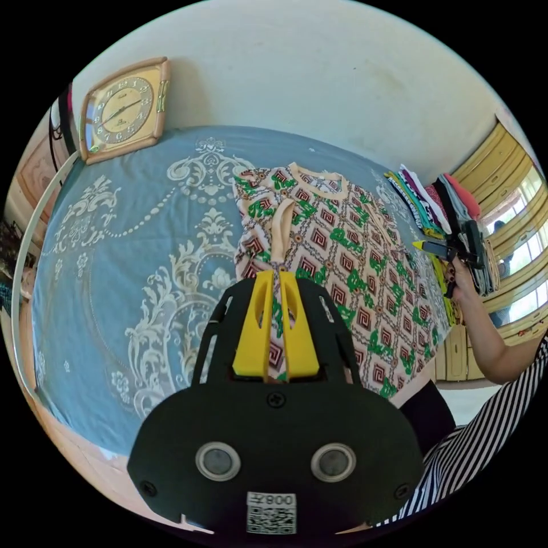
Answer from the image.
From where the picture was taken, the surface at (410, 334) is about 40.7 cm away.
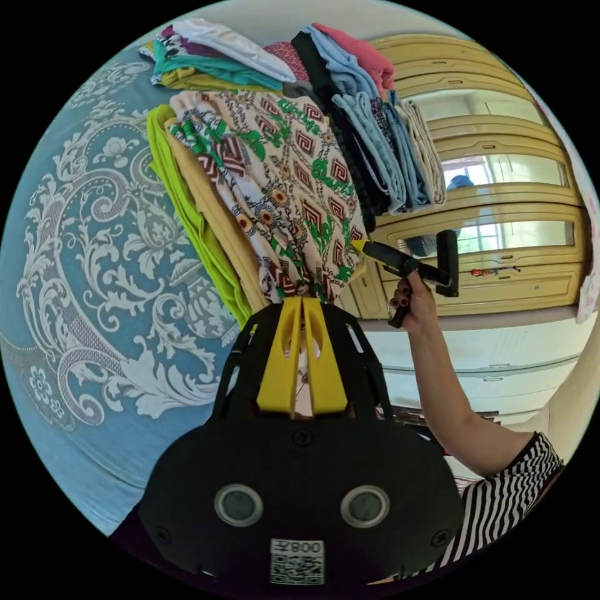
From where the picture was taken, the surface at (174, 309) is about 19.2 cm away.
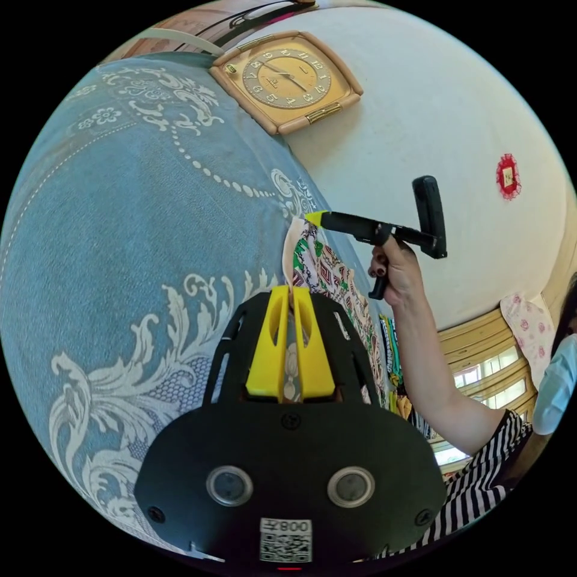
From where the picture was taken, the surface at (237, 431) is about 4.3 cm away.
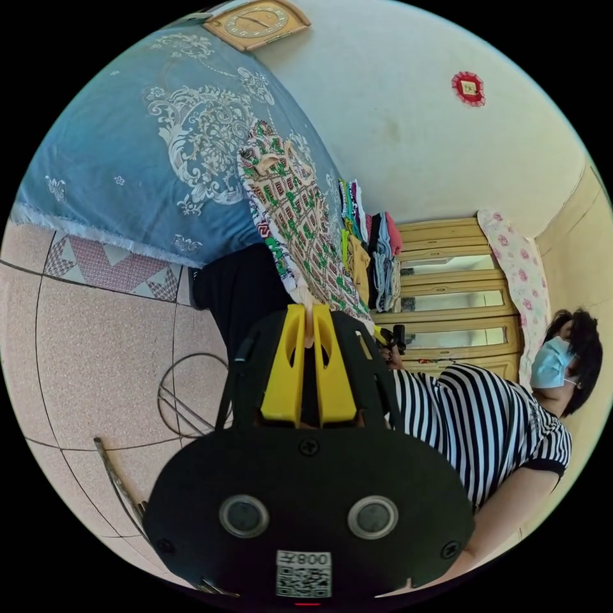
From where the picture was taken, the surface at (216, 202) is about 35.8 cm away.
